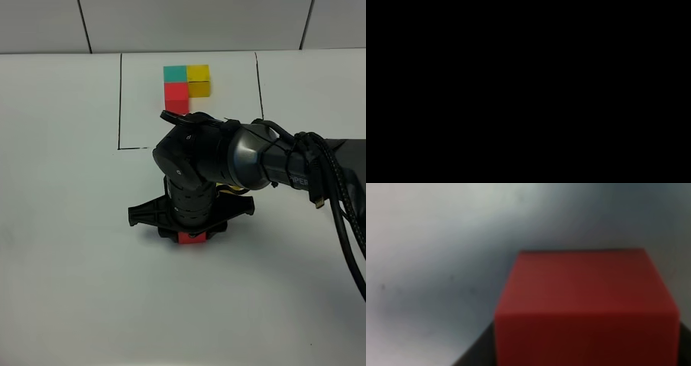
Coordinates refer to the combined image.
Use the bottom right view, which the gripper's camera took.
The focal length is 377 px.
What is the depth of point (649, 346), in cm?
9.7
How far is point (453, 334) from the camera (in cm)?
10.1
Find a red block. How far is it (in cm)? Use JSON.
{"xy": [584, 314], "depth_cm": 9.5}
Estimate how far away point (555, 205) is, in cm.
12.3
